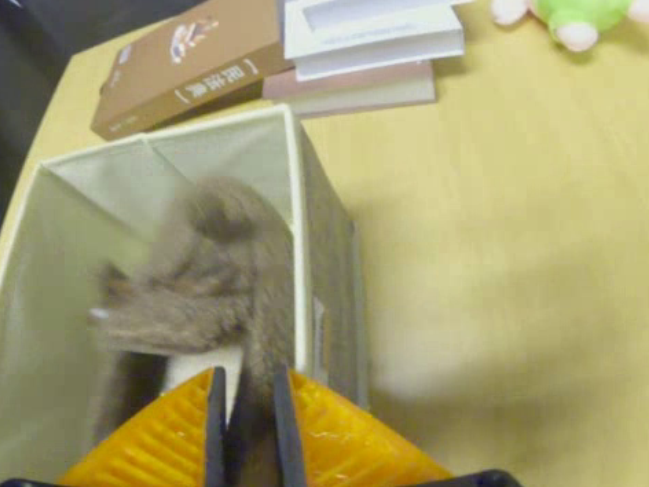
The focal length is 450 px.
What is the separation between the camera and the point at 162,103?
472 mm

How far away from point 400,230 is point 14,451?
1.169 feet

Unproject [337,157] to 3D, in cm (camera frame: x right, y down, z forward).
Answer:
(1.4, -9.5, 43.1)

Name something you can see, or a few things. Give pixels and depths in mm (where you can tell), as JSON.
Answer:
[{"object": "storage box", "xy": [47, 317], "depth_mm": 270}, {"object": "table", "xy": [598, 242], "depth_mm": 330}, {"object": "brown book", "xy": [190, 70], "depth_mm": 450}, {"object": "furry brown shoe", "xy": [206, 284]}]

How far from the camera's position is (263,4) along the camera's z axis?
1.459 feet

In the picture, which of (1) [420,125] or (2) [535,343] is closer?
(2) [535,343]

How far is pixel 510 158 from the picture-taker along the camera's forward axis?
383 mm

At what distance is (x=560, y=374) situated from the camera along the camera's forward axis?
298 millimetres

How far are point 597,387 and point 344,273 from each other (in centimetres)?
22.6

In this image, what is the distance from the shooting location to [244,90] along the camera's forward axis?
1.627 feet

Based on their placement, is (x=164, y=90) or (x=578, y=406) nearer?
(x=578, y=406)

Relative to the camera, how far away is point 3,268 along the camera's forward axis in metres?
0.240

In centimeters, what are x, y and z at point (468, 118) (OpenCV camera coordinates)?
(14.4, -13.4, 41.1)

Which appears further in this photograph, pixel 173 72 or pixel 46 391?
pixel 173 72

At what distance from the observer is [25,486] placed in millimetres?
63

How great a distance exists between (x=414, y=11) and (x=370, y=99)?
11.3cm

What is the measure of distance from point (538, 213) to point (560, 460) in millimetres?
230

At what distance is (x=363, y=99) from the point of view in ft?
1.412
